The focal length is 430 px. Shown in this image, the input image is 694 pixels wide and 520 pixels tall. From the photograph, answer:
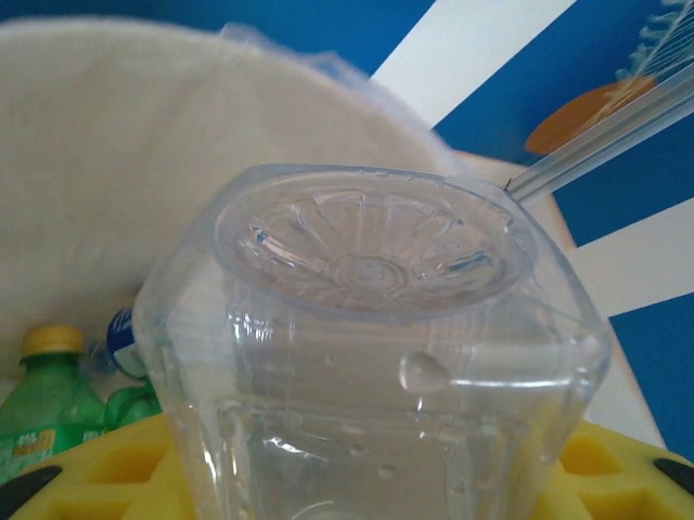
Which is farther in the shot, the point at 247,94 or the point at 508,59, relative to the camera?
the point at 508,59

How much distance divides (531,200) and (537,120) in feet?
0.619

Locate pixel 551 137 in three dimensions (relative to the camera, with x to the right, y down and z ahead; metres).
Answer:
(0.283, -0.170, 0.587)

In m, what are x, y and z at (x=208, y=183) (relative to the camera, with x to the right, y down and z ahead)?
(-0.065, -0.035, 0.199)

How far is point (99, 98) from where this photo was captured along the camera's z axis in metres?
0.129

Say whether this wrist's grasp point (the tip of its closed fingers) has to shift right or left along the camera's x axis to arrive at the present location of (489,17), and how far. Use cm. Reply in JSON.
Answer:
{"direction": "right", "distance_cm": 11.9}

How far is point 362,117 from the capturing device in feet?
0.603

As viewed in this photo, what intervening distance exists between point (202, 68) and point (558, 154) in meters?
0.618

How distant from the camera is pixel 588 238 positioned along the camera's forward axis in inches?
24.91

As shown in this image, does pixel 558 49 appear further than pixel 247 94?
Yes

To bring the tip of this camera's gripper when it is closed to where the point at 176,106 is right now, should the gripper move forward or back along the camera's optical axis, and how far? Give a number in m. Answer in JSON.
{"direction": "forward", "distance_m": 0.057}

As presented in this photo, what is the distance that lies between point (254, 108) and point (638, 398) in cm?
65.2

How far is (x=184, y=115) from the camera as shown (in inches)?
6.14

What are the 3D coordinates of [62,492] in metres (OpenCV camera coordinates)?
(-0.039, 0.032, 0.057)

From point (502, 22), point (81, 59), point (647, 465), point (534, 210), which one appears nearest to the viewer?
point (647, 465)

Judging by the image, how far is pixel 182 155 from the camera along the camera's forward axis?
0.568ft

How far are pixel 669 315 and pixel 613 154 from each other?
23.2 cm

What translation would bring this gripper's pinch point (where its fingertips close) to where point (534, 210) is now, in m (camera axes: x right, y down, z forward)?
(0.305, -0.115, 0.605)

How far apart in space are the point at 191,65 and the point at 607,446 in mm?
153

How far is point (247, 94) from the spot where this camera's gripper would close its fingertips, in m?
0.126

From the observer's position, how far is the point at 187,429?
0.245 ft

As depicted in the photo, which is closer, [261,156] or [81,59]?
[81,59]

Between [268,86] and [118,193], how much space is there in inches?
3.05

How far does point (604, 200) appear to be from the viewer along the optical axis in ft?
2.016

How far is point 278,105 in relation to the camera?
0.171m

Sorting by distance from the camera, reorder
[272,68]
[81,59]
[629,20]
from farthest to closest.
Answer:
1. [629,20]
2. [272,68]
3. [81,59]

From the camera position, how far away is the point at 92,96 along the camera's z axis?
0.418 ft
